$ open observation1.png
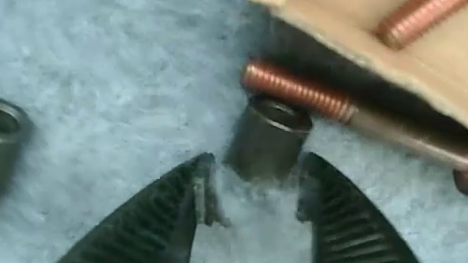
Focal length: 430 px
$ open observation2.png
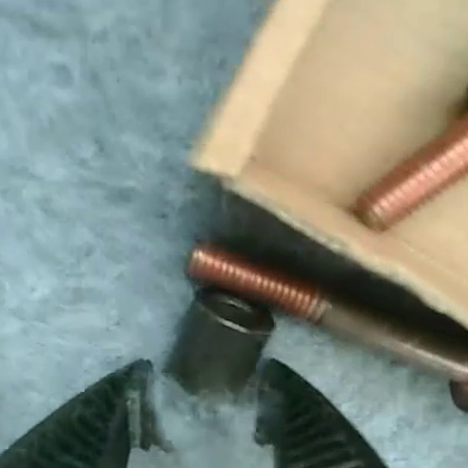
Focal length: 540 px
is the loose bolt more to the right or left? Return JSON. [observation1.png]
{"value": "right"}
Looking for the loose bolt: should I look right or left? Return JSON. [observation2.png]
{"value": "right"}
